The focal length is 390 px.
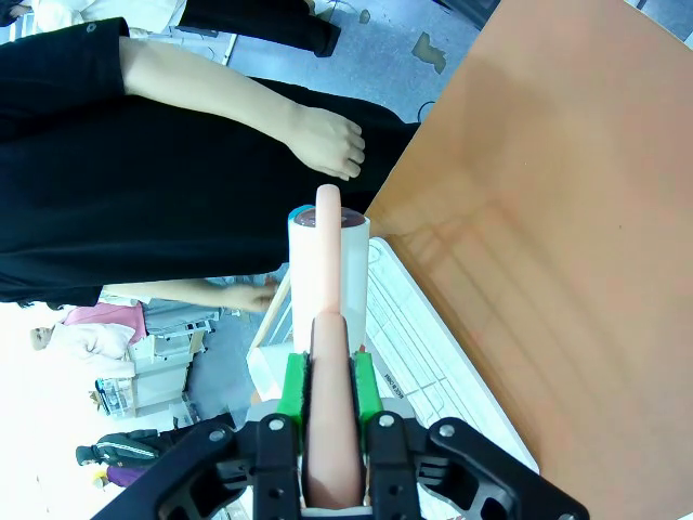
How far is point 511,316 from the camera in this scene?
0.439m

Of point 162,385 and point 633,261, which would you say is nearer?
point 633,261

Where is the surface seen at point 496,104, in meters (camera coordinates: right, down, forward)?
(0.172, -0.190, 0.412)

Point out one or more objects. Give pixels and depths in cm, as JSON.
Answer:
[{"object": "rack", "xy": [417, 351], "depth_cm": 56.5}, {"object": "roller handle", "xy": [330, 326], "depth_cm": 17.0}]

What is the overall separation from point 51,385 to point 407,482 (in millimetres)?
4765

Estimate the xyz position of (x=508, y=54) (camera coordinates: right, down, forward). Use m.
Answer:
(0.185, -0.246, 0.384)

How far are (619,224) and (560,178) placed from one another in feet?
0.266

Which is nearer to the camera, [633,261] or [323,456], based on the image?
[323,456]

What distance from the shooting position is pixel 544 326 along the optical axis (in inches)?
15.99

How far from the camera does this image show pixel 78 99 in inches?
16.03

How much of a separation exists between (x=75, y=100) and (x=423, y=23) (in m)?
1.236

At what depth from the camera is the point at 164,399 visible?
437.4 cm

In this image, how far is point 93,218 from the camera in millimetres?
478

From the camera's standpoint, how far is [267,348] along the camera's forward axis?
64.8cm

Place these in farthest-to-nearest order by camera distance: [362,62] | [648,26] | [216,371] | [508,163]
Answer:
[216,371] > [362,62] > [508,163] > [648,26]

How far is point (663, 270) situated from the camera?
0.956 ft

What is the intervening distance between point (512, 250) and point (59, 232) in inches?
23.68

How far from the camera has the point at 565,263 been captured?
37.8 centimetres
